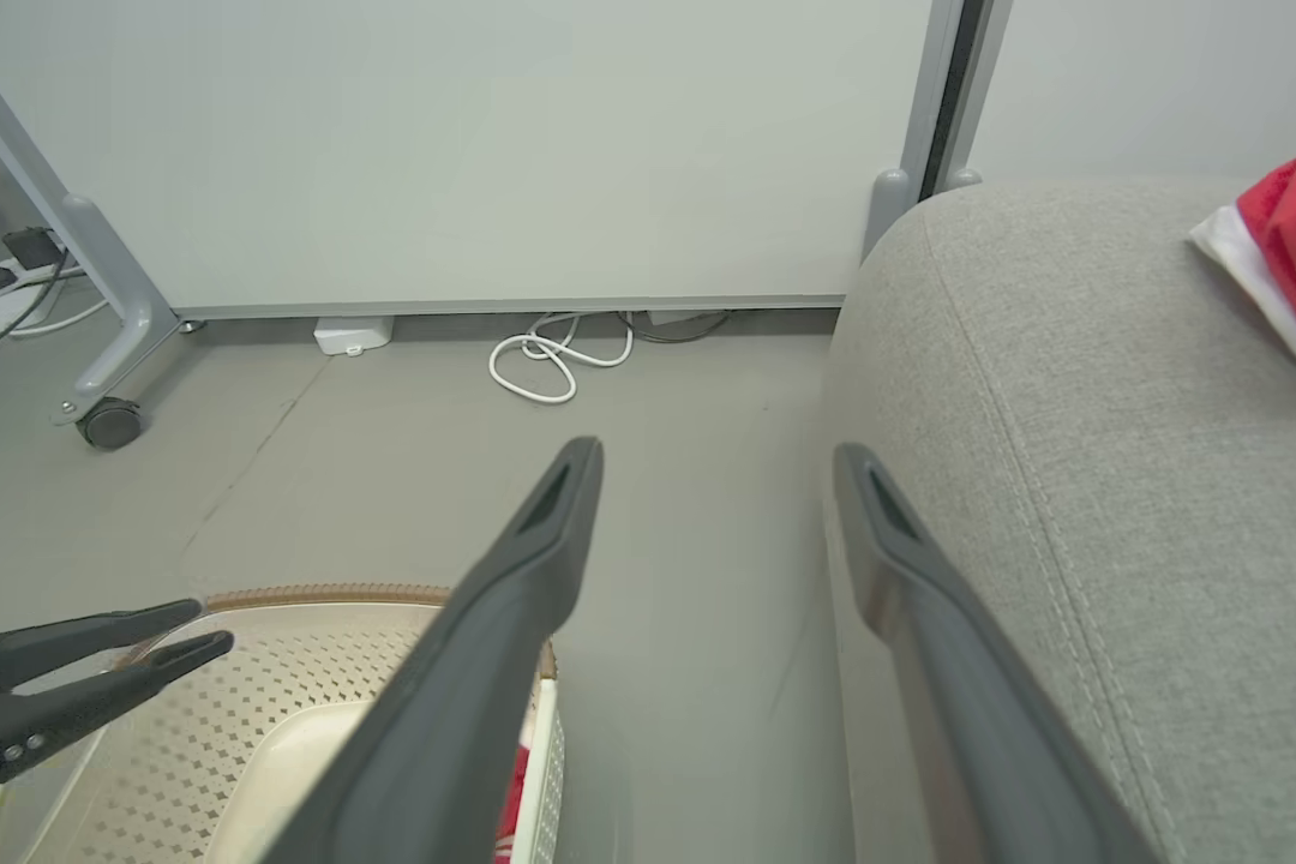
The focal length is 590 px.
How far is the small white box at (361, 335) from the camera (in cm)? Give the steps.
Real size ≈ 9.9 cm
Edge pixels: (315, 337), (391, 335)
Apparent size = √((391 − 315)² + (337 − 335)²) = 76 px
Depth = focal length × real size / apparent size = 590 × 9.9 / 76 = 76.9 cm
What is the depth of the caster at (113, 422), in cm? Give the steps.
Real size ≈ 6.9 cm
Edge pixels: (89, 443), (137, 403)
Apparent size = √((137 − 89)² + (443 − 403)²) = 62 px
Depth = focal length × real size / apparent size = 590 × 6.9 / 62 = 65.7 cm
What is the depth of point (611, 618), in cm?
53.7
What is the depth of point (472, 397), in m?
0.74
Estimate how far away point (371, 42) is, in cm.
54.5
